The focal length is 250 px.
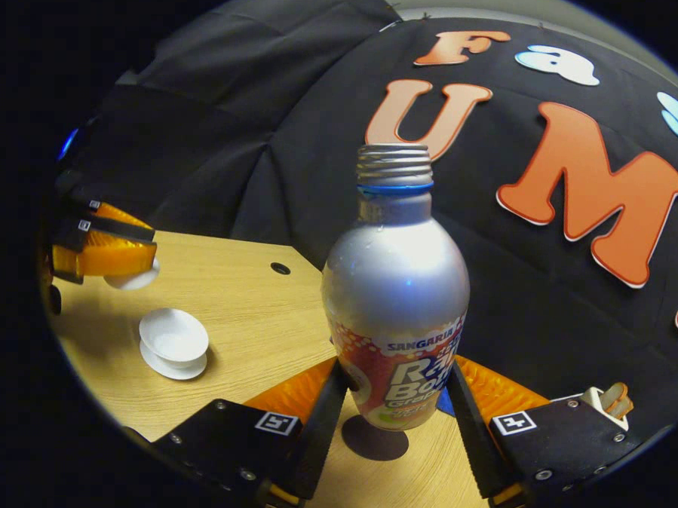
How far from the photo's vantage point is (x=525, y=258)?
1.042 ft

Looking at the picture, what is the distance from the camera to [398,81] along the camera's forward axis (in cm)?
51.4

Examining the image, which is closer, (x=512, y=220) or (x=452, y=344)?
(x=452, y=344)

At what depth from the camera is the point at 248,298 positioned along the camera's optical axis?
0.442 meters

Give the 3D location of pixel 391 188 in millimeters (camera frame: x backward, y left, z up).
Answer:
(-72, -16, 24)

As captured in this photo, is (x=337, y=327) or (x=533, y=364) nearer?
(x=337, y=327)

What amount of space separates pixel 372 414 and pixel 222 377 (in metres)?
0.232

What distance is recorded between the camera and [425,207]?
7.8cm

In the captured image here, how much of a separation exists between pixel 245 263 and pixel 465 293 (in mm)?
559

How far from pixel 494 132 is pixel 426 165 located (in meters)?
0.442

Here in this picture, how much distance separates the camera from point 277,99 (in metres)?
0.683

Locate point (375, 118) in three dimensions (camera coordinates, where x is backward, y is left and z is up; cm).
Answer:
(-55.2, -7.7, 41.2)

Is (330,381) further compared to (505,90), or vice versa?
(505,90)

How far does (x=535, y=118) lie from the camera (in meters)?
0.276

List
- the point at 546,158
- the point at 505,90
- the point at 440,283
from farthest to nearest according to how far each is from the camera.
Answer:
1. the point at 505,90
2. the point at 546,158
3. the point at 440,283

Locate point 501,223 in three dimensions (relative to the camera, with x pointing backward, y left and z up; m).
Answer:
(-0.346, -0.277, 0.062)

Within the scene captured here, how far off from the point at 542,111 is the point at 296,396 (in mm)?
593

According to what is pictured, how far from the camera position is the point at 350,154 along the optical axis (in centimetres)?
60.7

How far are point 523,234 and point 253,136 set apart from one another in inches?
34.23

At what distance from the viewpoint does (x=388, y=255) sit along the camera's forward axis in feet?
0.248

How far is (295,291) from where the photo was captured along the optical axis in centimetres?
54.0

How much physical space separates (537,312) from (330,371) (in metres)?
0.388

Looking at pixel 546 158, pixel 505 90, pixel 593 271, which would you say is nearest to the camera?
pixel 593 271
